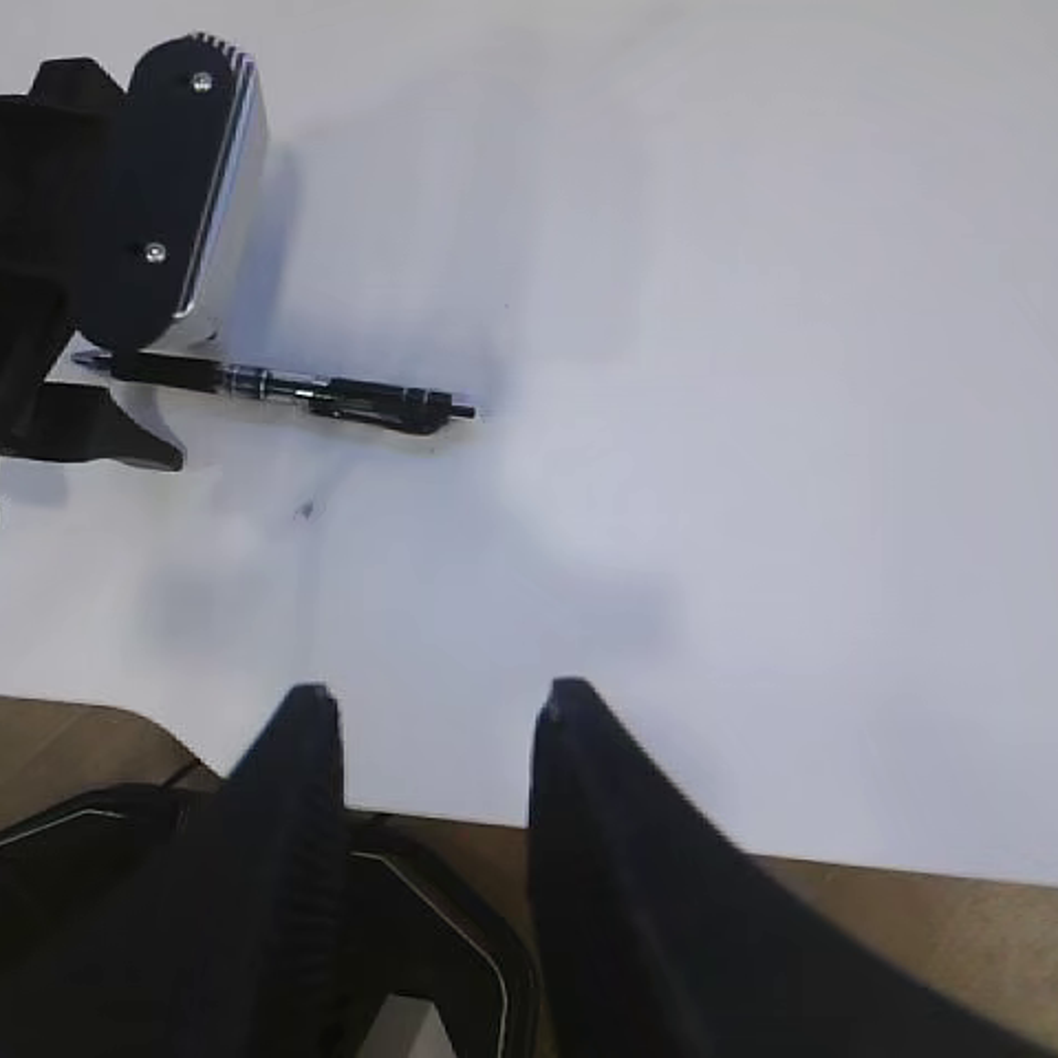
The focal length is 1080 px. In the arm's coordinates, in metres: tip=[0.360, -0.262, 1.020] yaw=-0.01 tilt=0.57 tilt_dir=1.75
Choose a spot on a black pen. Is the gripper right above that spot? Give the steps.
Black pen: at (402, 408)
Going straight down, the gripper lands at: (501, 660)
Error right in the image ≈ -0.033 m
Error up in the image ≈ 0.086 m
Image right, in the arm's axes = (cos(yaw), sin(yaw)) = (cos(-0.01), sin(-0.01)) = (1.000, -0.010)
Image up, in the arm's axes = (-sin(yaw), cos(yaw)) = (0.010, 1.000)
Move = error right * image right + error up * image up = -0.033 * (1.000, -0.010) + 0.086 * (0.010, 1.000) = (-0.032, 0.086) m
Goal = tip + move = (0.360, -0.262) + (-0.032, 0.086) = (0.328, -0.176) m
Length of the move = sqrt((-0.032)^2 + 0.086^2) = 0.092 m
Lined up (within 0.02 m)? 0.092 >= 0.02, so no
